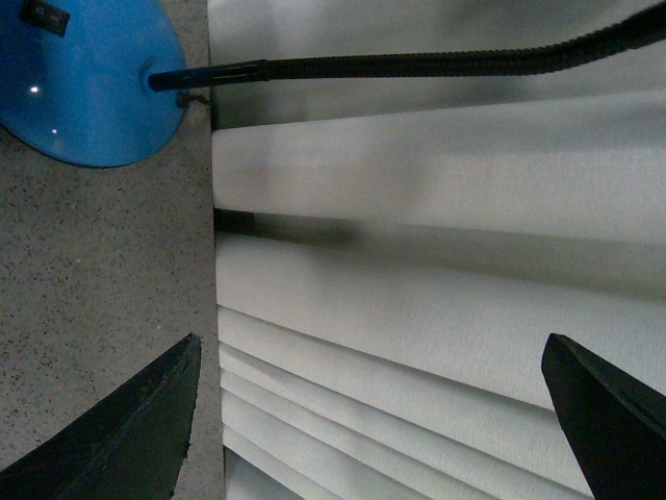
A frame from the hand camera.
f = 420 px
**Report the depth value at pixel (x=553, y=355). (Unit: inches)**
Close to 4 inches.

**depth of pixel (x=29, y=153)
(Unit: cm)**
Roughly 26 centimeters from the viewpoint.

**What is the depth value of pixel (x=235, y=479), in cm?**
44 centimeters, roughly.

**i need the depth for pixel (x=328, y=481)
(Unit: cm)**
Depth: 32 centimeters.

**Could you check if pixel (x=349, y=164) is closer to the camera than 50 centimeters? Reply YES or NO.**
YES

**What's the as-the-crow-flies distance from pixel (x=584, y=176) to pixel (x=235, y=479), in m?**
Somewhere around 0.43 meters.

